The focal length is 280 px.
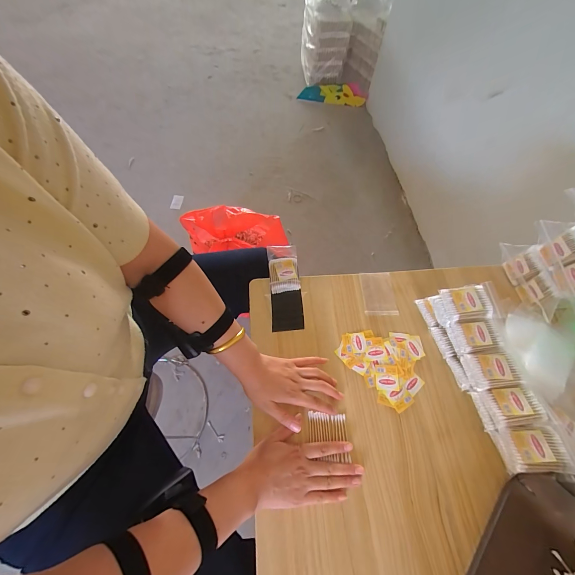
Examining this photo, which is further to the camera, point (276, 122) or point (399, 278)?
point (276, 122)

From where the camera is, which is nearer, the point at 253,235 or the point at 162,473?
the point at 162,473

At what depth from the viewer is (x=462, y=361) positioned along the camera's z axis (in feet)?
1.579

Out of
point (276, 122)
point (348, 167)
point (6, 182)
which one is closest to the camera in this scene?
point (6, 182)

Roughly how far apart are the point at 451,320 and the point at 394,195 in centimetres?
117.1

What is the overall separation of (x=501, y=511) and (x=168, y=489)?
1.566ft

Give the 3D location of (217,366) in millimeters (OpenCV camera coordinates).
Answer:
(-256, 287, 1010)

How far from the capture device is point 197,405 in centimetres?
93.3

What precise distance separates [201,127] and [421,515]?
1.867 metres

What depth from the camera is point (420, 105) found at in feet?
4.740

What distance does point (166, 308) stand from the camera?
369 mm

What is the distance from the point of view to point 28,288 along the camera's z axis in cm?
17.9

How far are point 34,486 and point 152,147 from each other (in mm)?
1601

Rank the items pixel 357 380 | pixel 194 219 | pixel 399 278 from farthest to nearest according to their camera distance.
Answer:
pixel 194 219
pixel 399 278
pixel 357 380

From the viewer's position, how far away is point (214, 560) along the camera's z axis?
412 mm

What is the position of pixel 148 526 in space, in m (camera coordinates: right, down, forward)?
(-0.149, 0.257, 0.298)

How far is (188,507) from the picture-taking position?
1.049 ft

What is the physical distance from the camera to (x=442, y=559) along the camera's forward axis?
38.8cm

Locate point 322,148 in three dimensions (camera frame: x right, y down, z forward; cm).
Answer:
(19.6, -78.9, 157.5)

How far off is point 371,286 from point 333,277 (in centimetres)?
8.3

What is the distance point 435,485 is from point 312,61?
2.346 meters

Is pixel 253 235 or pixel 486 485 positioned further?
pixel 253 235

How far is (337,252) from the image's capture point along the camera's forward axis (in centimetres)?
130.7
